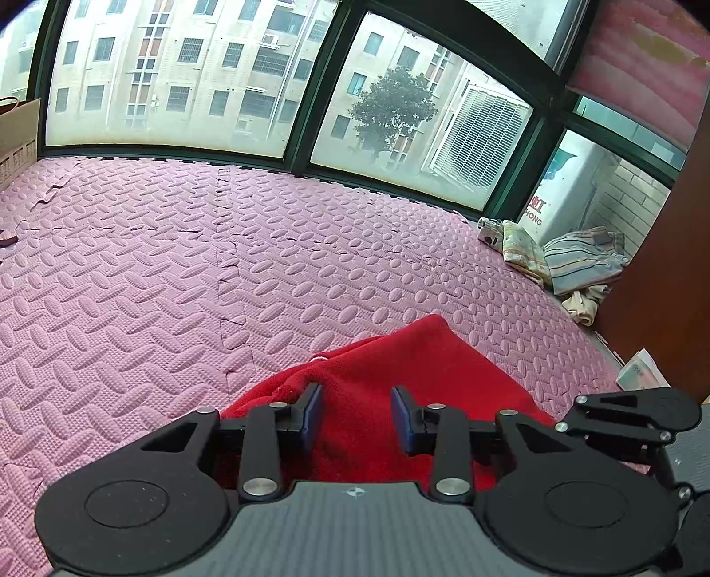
**Question:** Could you check which is nearer to the camera, the point at (414, 85) or the pink foam mat located at (178, 266)?
**Answer:** the pink foam mat located at (178, 266)

**Question:** Could you check which is nearer to the camera, the red fleece garment located at (400, 377) or the point at (277, 88)?
**Answer:** the red fleece garment located at (400, 377)

**Question:** Could you check which is nearer to the camera, the point at (79, 317) or the point at (426, 228)?
**Answer:** the point at (79, 317)

**Question:** Could you check which is nearer to the camera, the point at (398, 56) or the point at (320, 349)?
**Answer:** the point at (320, 349)

**Question:** How much distance lies between the pink foam mat located at (178, 266) and the red fleece garment located at (400, 377), point to point (centimetres)?
**Answer:** 23.8 cm

**Question:** How far into the scene is the point at (292, 101), counting from the camera (centimetres)?
**Answer:** 56.3 cm

**Question:** Kindly provide the distance between the point at (414, 85) and the point at (79, 317). (Unit: centimetres)
**Answer:** 75.1 cm

